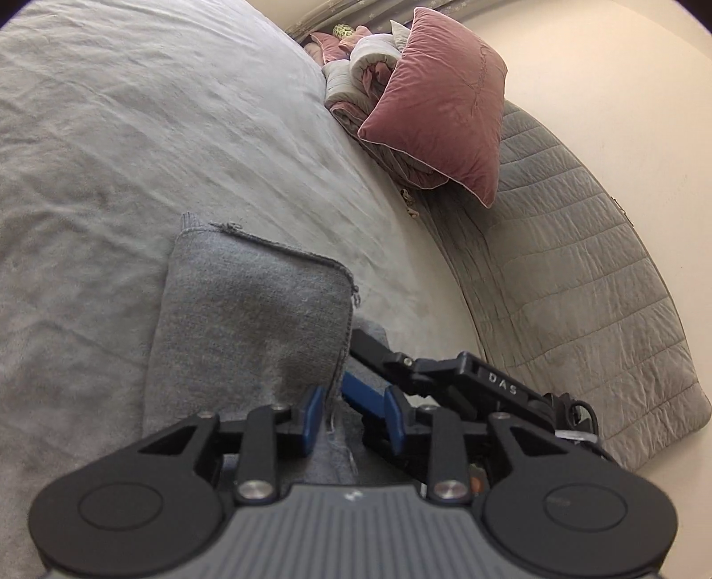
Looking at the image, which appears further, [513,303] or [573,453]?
[513,303]

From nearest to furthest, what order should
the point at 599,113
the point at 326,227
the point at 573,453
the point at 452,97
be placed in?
the point at 573,453, the point at 326,227, the point at 452,97, the point at 599,113

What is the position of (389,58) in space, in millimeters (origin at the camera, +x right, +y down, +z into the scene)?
(100, -711, 721)

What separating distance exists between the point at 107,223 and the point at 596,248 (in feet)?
3.630

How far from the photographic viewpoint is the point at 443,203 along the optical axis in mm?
1072

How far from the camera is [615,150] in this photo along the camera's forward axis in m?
0.877

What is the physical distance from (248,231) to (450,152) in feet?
2.180

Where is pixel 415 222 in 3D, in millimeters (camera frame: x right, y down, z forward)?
(177, -265, 920)

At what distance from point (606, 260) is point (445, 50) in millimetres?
763

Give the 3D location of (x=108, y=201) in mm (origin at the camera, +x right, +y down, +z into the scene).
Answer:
(-150, -69, 154)

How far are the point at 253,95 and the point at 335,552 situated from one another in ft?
1.815

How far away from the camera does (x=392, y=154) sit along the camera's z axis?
933 mm

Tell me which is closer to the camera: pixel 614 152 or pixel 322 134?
pixel 322 134

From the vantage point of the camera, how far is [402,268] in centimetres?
60.7

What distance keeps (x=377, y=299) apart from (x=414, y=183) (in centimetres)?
71.8

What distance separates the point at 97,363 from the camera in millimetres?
121

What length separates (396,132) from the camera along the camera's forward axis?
72.4 cm

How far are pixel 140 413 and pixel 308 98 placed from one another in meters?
0.774

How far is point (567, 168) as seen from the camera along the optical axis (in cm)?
93.2

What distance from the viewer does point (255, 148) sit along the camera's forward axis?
0.349m

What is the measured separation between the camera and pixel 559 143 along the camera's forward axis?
98.0 cm

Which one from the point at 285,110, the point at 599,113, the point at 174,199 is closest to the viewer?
the point at 174,199
